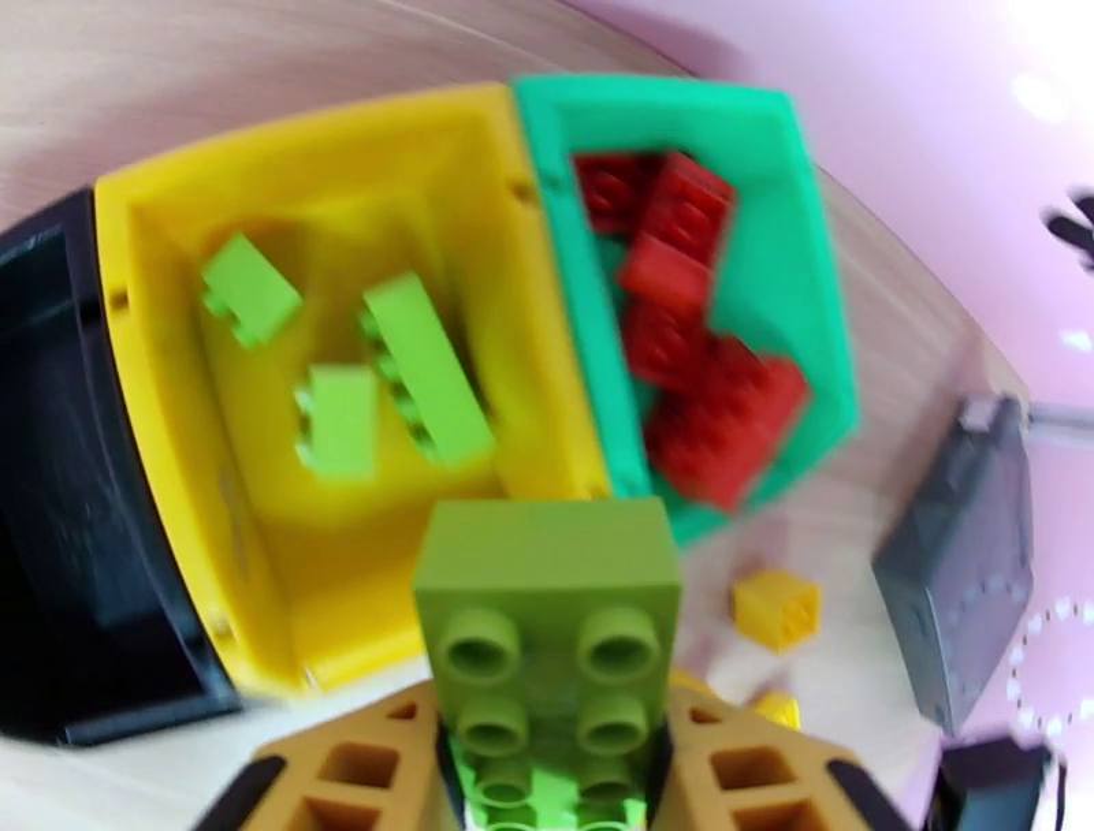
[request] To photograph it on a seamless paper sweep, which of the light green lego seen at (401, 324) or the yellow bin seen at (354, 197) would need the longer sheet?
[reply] the yellow bin
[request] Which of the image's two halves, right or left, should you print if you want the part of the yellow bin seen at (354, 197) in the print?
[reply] left
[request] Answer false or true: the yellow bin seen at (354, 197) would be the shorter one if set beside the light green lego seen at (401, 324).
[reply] false
